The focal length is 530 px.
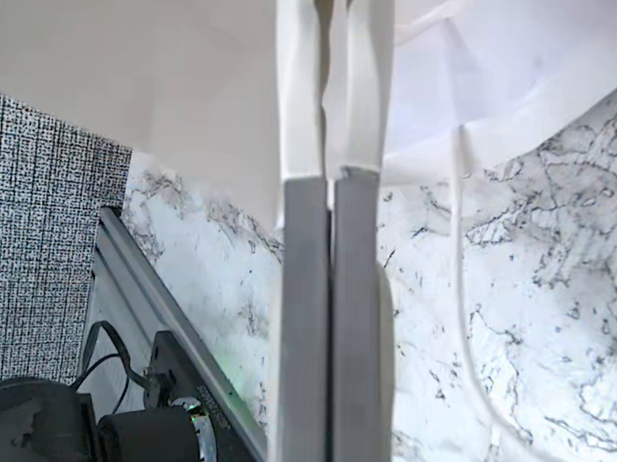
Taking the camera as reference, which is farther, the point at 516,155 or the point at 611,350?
the point at 516,155

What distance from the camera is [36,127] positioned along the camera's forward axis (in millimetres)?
532

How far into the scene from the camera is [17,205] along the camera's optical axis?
548 mm

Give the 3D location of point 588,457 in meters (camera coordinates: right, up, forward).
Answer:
(0.089, -0.067, 0.158)

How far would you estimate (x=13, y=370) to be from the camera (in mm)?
605

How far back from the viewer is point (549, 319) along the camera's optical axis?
0.173m

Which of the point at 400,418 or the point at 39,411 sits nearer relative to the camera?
the point at 400,418

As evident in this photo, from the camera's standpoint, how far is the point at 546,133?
17.6 centimetres

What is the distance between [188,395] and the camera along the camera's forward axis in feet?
1.221

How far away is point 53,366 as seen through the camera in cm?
62.7

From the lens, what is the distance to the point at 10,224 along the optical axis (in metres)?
0.551

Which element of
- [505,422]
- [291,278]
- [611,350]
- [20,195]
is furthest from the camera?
[20,195]

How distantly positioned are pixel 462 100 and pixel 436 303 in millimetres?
74

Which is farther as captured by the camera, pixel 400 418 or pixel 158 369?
pixel 158 369

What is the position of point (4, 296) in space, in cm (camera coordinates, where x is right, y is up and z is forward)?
(-31.5, -6.7, 57.2)

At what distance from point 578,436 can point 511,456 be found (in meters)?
0.027

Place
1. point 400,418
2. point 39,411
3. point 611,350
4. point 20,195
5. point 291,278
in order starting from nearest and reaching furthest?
point 291,278 → point 611,350 → point 400,418 → point 39,411 → point 20,195

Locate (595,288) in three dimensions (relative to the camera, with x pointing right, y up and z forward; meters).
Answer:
(0.090, -0.017, 0.161)

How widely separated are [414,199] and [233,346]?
172mm

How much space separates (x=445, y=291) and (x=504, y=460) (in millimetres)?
63

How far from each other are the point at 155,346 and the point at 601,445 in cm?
34.0

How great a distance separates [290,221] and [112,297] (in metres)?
0.508

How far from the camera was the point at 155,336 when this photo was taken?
0.421 metres
